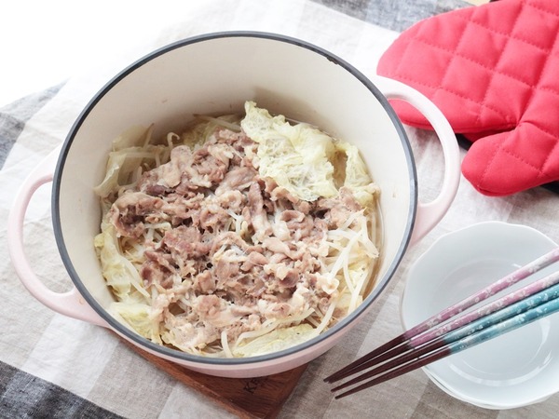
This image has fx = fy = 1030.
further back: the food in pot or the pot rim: the food in pot
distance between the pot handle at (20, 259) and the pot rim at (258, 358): 159 mm
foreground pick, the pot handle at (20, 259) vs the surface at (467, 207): the pot handle at (20, 259)
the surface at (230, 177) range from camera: 713 mm
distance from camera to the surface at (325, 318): 661 mm
